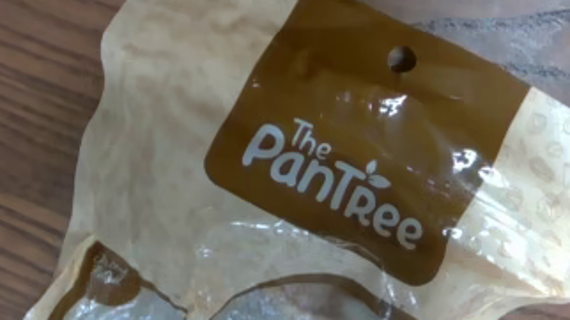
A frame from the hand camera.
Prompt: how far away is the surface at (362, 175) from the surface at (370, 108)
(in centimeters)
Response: 1.8 cm.

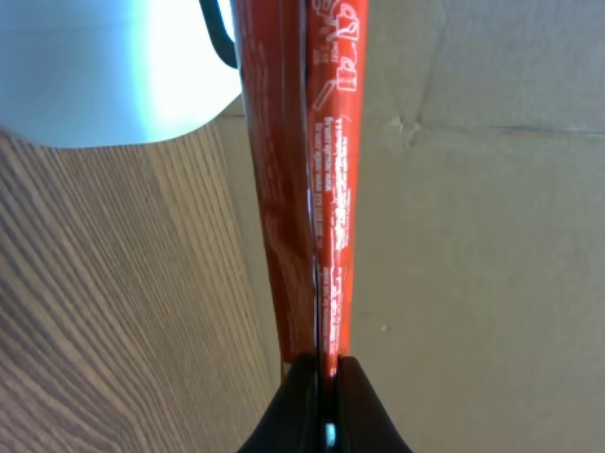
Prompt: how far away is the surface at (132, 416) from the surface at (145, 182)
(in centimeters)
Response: 10.4 cm.

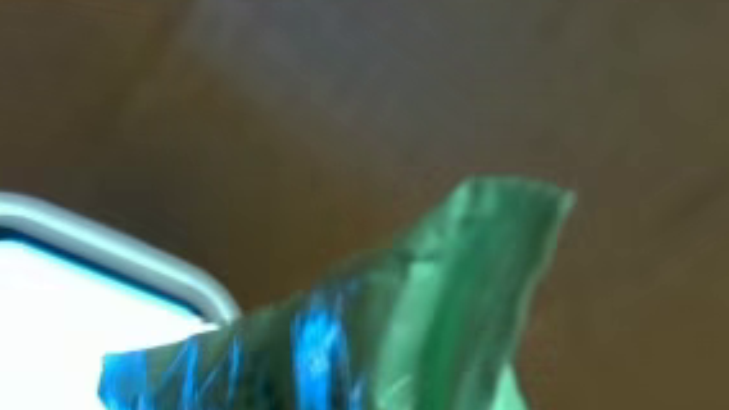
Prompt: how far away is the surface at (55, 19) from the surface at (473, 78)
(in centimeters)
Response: 12.1 cm.

